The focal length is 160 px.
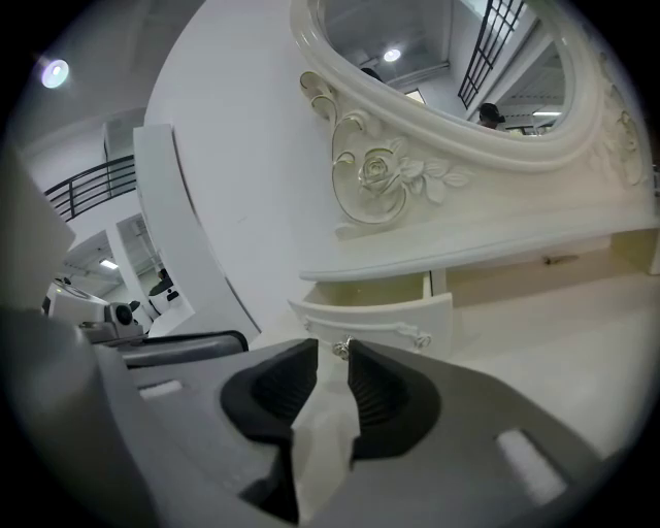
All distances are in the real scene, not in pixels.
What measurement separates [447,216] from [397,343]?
0.639 ft

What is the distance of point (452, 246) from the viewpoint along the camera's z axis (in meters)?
0.113

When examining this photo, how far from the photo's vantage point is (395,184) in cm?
19.8

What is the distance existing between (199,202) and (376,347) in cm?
95.8

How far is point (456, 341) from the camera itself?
0.424 ft

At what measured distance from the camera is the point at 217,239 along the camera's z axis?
0.673 meters

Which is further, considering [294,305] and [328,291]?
[328,291]

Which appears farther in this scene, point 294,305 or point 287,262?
point 287,262

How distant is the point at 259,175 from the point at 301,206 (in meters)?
0.168

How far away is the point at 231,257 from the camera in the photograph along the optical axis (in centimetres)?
66.1

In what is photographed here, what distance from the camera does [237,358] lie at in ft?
0.199

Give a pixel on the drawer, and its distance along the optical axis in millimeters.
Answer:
(382, 315), 117 millimeters

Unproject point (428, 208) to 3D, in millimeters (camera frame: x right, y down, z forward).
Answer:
(147, -83, 204)

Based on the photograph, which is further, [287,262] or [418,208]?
[287,262]

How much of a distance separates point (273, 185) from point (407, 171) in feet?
1.048

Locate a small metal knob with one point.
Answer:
(339, 350)

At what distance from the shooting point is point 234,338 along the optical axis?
86mm

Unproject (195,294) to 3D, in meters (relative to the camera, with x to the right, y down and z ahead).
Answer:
(-0.714, 0.161, 0.662)

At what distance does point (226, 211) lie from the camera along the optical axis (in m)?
0.528
